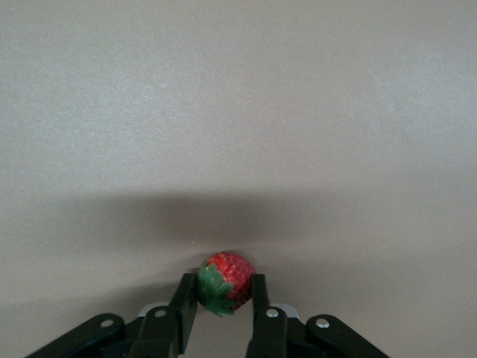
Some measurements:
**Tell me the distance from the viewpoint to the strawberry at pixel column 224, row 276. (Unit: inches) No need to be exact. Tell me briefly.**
The strawberry at pixel column 224, row 276 lies at roughly 6 inches from the camera.

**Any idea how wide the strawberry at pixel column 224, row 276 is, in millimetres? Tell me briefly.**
The width across the strawberry at pixel column 224, row 276 works out to 32 millimetres.

